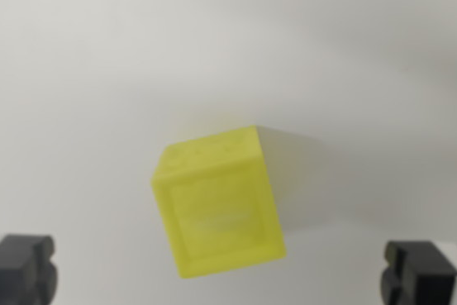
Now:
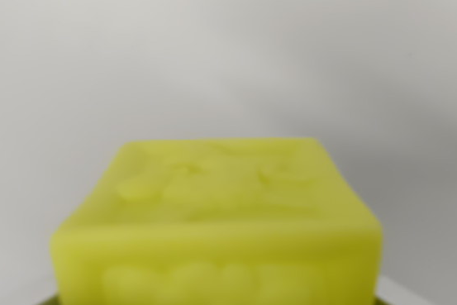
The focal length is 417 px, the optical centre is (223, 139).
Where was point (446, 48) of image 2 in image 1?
[448, 49]
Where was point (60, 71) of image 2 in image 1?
[49, 173]
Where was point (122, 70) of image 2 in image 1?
[110, 156]
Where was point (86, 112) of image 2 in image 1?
[85, 207]
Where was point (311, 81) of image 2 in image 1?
[308, 119]
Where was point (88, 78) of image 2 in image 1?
[78, 173]
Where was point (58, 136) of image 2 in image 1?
[63, 237]
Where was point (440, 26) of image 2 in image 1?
[435, 27]
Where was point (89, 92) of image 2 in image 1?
[83, 187]
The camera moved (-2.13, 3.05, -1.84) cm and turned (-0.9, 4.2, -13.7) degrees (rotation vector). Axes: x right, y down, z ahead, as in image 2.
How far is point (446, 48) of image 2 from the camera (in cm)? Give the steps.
Same point in image 1: (448, 49)
Lens distortion: small
Without the rotation = (448, 49) rotated by (0.9, -4.2, 13.7) degrees = (426, 96)
Disparity in y = 96 - 48 = 48 px
Pixels from centre = 96 - 139 = -43 px
Depth = (focal length * move down - pixels from centre * move ahead) / disparity = (417 * 3.05 - (-43) * (-1.84)) / 48 = (1271.85 - 79.12) / 48 = 1192.73 / 48 = 24.8 cm
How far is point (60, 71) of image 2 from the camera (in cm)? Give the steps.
Same point in image 1: (49, 173)
Lens distortion: small
Without the rotation = (49, 173) rotated by (0.9, -4.2, 13.7) degrees = (10, 120)
Disparity in x = 10 - 60 = -50 px
Pixels from centre = 10 - 223 = -213 px
Depth = (focal length * move right - pixels from centre * move ahead) / disparity = (417 * (-2.13) - (-213) * (-1.84)) / (-50) = (-888.21 - 391.92) / (-50) = -1280.13 / (-50) = 25.6 cm
